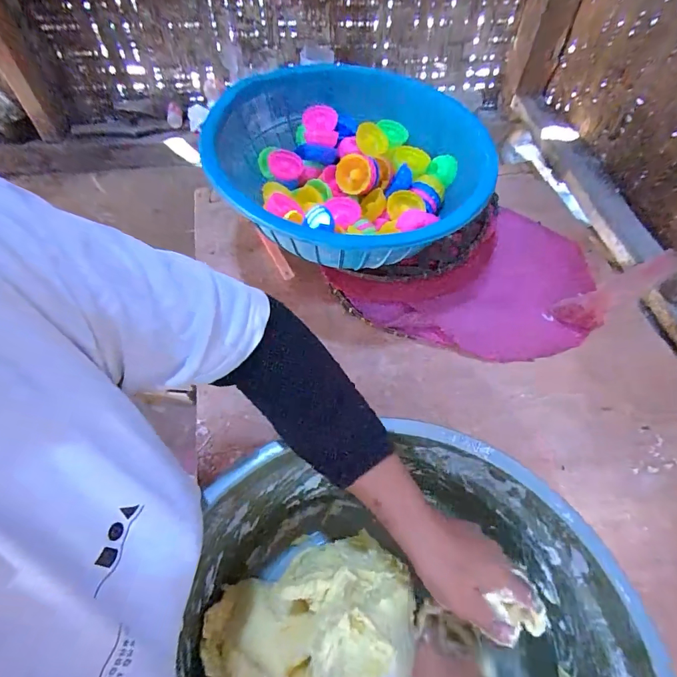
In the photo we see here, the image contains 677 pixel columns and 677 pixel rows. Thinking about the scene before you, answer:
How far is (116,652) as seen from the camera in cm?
21.4

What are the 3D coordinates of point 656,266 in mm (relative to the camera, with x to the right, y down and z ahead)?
(475, -108, 608)

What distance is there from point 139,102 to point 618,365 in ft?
3.709

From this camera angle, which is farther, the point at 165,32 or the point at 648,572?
the point at 165,32

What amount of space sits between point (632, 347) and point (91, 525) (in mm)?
724

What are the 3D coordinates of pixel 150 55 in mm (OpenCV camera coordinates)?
(-415, -625, 900)

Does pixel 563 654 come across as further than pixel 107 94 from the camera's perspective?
No

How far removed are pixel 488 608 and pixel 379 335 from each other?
0.388 m

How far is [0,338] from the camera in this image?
0.190 meters

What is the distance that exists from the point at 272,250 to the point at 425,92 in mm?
374

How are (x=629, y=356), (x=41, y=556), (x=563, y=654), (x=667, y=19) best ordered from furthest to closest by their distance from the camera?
(x=667, y=19)
(x=629, y=356)
(x=563, y=654)
(x=41, y=556)

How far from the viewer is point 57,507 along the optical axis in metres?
0.204

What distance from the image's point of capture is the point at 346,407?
1.205 feet

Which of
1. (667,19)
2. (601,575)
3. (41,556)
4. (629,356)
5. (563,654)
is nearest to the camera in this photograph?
(41,556)

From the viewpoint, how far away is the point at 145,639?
230 mm

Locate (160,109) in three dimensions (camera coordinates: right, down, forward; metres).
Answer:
(-0.426, -0.549, 0.977)

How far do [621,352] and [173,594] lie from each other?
26.46 inches

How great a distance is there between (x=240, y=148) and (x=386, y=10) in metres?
0.526

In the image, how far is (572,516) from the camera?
0.356 m

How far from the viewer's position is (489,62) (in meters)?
1.024

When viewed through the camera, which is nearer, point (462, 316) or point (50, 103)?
point (462, 316)

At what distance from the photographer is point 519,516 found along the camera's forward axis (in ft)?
1.299

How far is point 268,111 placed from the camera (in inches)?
26.67
